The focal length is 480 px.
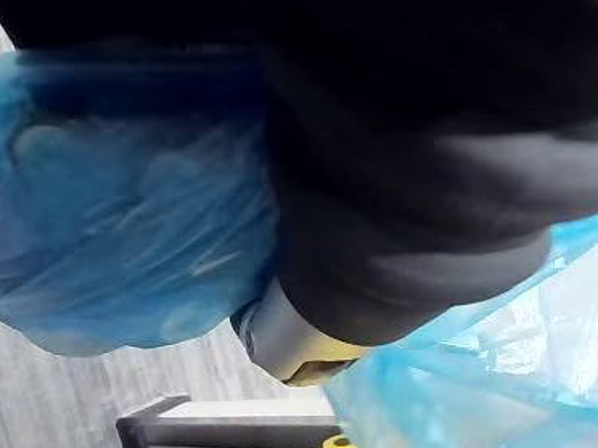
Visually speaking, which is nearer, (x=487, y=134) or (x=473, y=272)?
(x=487, y=134)

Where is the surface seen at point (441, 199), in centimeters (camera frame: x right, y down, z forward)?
(2.1, -0.3, 7.4)

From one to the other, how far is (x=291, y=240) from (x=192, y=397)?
2.495 feet

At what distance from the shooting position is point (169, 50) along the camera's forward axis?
3.85 inches

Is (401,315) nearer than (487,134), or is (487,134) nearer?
(487,134)

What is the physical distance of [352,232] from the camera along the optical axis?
3.51 inches

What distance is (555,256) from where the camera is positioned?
5.16 inches

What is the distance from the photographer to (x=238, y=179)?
11.0 centimetres

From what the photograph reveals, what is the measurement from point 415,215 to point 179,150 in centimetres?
5.3

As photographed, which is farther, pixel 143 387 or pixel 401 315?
pixel 143 387

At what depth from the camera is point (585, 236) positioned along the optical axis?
12.9 cm

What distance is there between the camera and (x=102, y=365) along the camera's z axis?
2.228 feet

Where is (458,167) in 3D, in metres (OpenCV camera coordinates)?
(0.022, -0.008, 0.069)

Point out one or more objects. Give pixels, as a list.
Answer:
- bag [39, 225]

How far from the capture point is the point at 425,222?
8.1 cm

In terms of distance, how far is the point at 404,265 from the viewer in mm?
91
